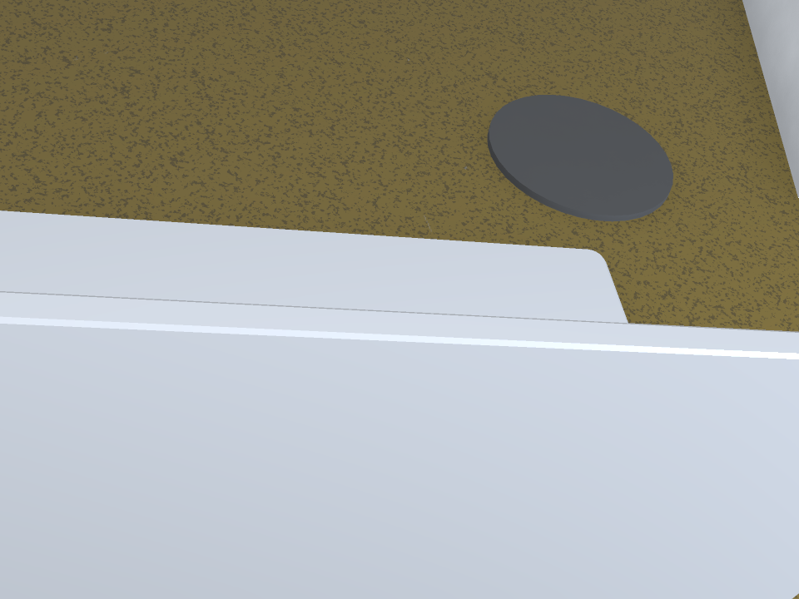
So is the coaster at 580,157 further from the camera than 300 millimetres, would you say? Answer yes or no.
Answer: Yes.
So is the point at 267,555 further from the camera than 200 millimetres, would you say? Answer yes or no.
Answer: Yes.
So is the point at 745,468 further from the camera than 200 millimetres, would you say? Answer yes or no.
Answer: Yes.
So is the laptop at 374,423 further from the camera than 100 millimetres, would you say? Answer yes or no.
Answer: Yes.
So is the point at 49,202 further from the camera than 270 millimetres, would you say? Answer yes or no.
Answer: Yes.
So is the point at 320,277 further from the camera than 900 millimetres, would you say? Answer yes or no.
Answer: No.
